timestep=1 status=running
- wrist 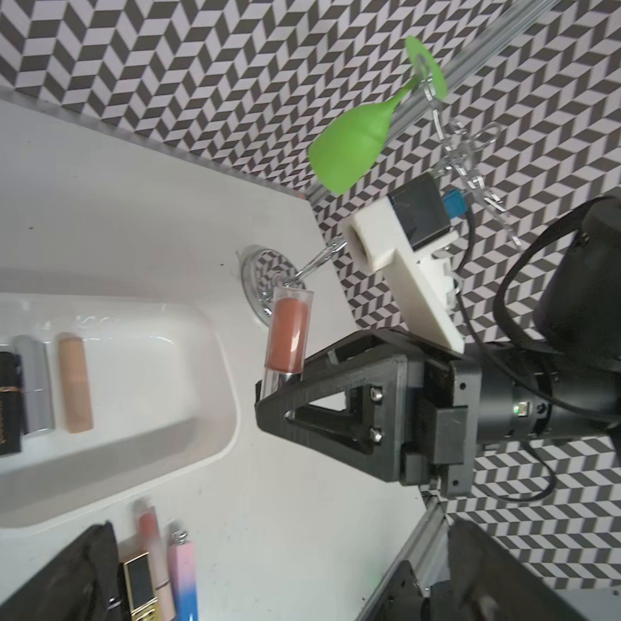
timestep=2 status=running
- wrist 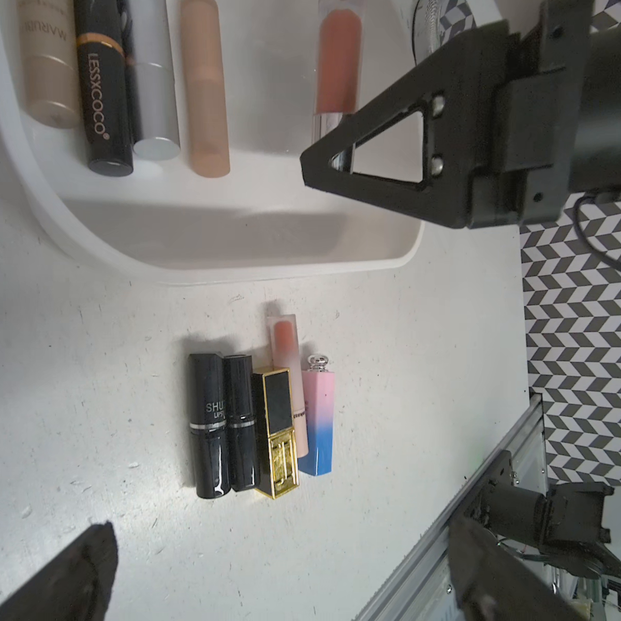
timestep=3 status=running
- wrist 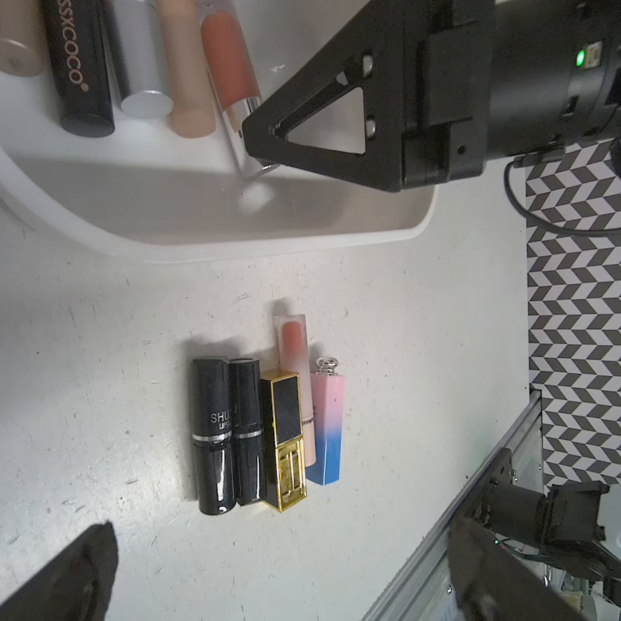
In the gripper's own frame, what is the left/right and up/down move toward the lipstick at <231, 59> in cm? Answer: 1.7cm left / 12.5cm up.
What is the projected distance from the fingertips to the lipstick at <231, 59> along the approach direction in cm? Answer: 15.0cm.
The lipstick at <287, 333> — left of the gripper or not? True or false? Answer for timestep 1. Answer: False.
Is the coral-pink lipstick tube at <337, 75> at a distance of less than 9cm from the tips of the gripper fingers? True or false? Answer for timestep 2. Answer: False.
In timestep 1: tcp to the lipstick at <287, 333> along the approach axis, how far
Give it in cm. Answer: 10.4cm.
